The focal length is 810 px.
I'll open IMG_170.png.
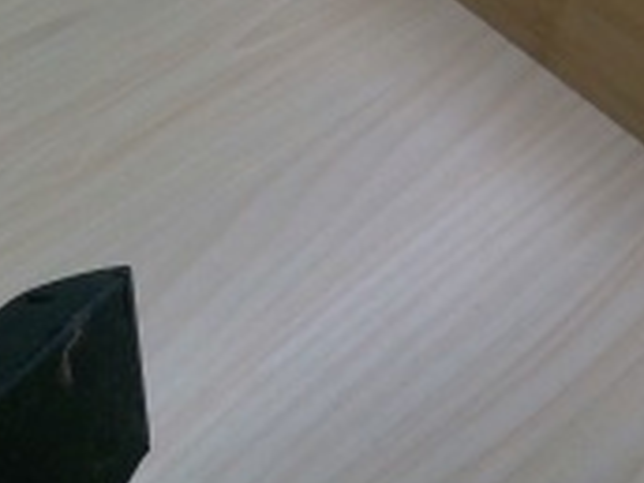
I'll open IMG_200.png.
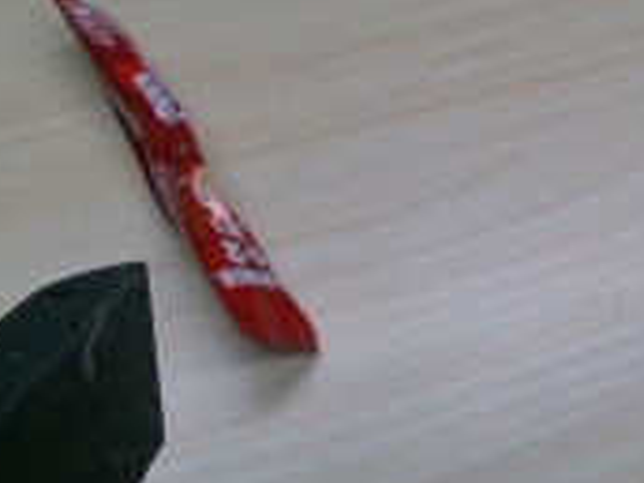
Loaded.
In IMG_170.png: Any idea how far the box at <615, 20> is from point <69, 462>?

~0.216 m

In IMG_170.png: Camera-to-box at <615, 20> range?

~0.241 m

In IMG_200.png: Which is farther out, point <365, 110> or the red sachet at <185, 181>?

point <365, 110>

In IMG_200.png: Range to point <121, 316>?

~0.091 m

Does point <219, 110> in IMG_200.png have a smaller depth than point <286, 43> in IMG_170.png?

yes

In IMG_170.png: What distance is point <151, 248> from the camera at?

~0.258 m

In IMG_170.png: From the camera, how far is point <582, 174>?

~0.256 m

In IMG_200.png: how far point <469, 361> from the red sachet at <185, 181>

~0.088 m

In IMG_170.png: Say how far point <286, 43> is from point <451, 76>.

~0.063 m

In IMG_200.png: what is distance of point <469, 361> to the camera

~0.204 m

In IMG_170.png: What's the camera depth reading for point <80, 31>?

~0.320 m

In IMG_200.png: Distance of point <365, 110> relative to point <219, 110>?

~0.046 m

